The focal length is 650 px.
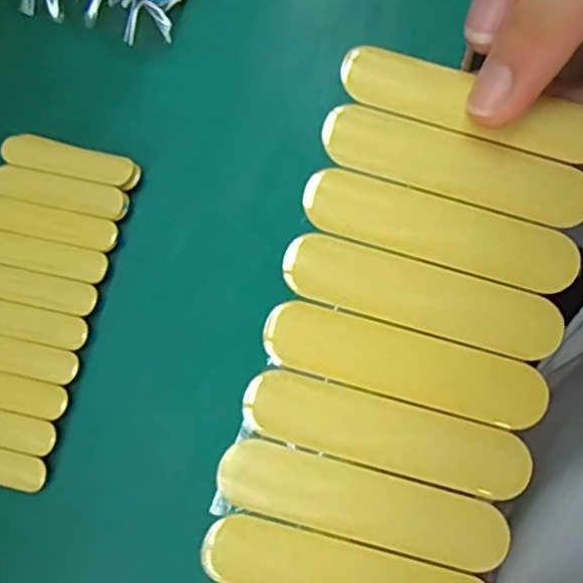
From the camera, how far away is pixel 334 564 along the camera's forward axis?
0.139 metres

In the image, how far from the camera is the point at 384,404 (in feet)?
0.462

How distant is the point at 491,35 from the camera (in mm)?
139

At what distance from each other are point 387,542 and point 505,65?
104 millimetres

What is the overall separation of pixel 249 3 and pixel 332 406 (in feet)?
0.831

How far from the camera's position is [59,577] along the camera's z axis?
28.9cm

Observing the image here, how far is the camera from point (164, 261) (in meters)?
0.303

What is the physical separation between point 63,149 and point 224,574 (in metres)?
0.234

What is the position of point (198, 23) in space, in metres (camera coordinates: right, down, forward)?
(-0.046, -0.134, 0.321)

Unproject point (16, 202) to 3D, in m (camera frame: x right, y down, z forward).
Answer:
(-0.128, -0.042, 0.308)

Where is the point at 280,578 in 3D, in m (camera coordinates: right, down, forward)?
(-0.002, 0.060, 0.139)

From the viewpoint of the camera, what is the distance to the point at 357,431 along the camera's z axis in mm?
141

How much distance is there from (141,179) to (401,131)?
0.191 meters

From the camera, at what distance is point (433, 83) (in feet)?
0.476

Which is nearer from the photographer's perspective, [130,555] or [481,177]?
[481,177]

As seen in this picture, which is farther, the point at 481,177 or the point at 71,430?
the point at 71,430

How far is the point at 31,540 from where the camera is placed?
0.947 feet

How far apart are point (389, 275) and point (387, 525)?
0.176 ft

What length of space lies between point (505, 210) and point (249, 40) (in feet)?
0.721

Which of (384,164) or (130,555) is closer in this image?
(384,164)

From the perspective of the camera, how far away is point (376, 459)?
140 mm
